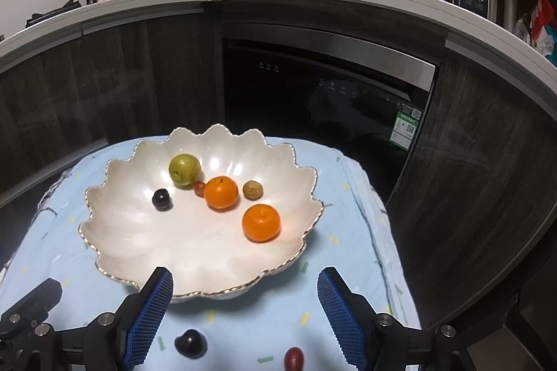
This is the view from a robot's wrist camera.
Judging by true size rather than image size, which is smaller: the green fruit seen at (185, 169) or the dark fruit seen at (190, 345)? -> The dark fruit
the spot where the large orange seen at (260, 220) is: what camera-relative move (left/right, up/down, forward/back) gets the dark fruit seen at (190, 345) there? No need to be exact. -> Right: 7 cm, up: 11 cm, forward: 8 cm
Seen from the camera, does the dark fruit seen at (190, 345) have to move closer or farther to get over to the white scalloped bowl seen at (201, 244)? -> Farther
